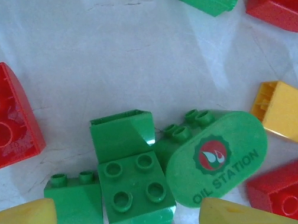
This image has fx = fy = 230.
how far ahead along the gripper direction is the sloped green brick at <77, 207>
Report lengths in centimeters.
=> ~2.8 cm
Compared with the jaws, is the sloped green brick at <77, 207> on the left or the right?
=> left
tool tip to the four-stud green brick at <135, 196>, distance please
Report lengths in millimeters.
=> ~15 mm
